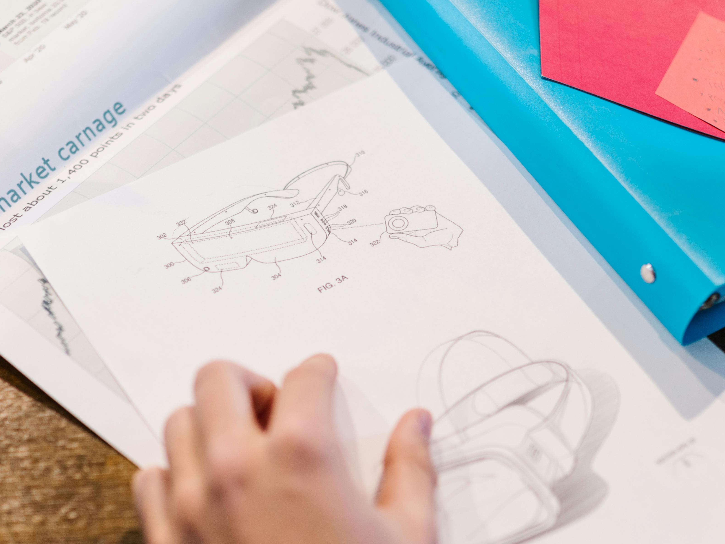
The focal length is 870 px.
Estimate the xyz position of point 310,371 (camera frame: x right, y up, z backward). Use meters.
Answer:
(-0.03, -0.05, -0.45)

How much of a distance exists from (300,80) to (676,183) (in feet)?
0.83

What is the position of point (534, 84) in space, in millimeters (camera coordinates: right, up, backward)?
(108, 118, -578)

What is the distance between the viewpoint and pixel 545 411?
491mm

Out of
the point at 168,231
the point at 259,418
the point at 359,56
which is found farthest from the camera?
the point at 359,56

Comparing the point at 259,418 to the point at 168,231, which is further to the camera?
the point at 168,231

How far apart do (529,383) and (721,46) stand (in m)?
0.29

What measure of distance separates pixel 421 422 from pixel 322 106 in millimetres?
244

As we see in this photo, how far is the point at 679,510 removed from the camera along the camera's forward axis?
463 mm

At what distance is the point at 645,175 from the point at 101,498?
0.37m

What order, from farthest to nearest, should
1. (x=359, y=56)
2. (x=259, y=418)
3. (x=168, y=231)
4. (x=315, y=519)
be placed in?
(x=359, y=56), (x=168, y=231), (x=259, y=418), (x=315, y=519)

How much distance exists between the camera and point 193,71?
2.04ft

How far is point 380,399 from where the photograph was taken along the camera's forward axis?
482mm

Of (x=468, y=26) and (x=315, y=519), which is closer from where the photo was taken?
(x=315, y=519)

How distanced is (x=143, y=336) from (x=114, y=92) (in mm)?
201

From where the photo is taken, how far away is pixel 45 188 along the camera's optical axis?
0.56 metres

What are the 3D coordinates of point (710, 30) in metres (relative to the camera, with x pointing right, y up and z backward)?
(0.23, 0.16, -0.63)

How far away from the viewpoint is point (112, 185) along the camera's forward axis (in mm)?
556

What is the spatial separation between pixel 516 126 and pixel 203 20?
9.4 inches

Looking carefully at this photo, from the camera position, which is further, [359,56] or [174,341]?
[359,56]

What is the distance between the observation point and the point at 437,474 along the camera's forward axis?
1.52ft

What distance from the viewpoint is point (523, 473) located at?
47cm

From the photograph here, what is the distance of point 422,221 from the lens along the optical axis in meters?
0.56
